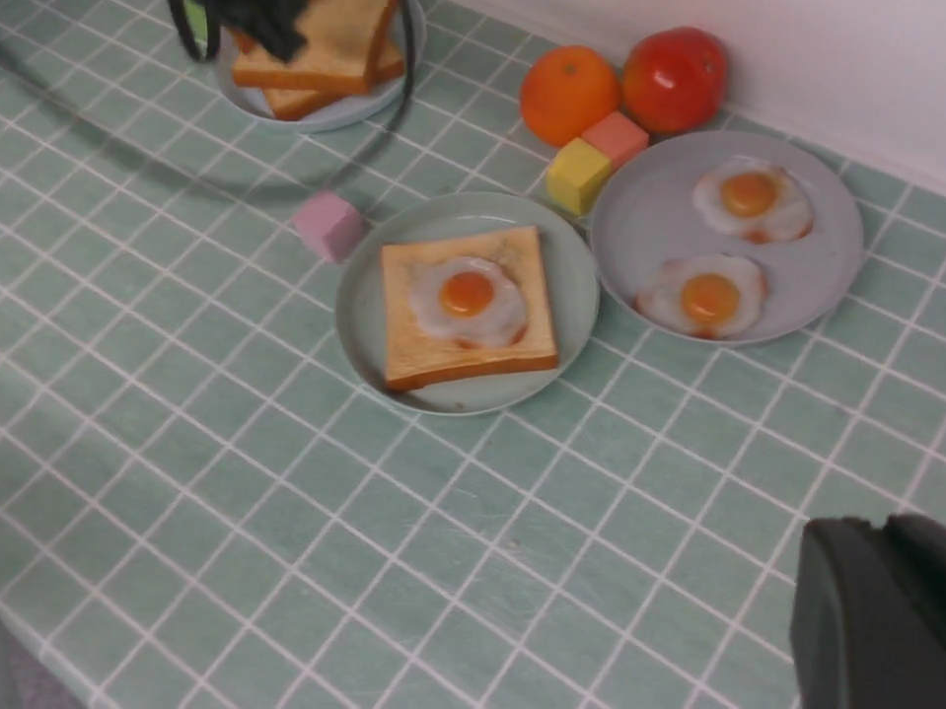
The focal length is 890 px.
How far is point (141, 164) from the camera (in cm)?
75.8
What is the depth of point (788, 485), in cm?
55.8
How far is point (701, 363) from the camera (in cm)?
60.8
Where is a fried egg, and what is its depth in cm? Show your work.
Location: (702, 296)
Opposite edges: (636, 296), (764, 296)
Size in the image = 764 − 636 = 128 px
Physical size ≈ 8.8 cm
Distance from the camera = focal length × physical size ÷ size in the image = 890 × 8.8 ÷ 128 = 61.2 cm
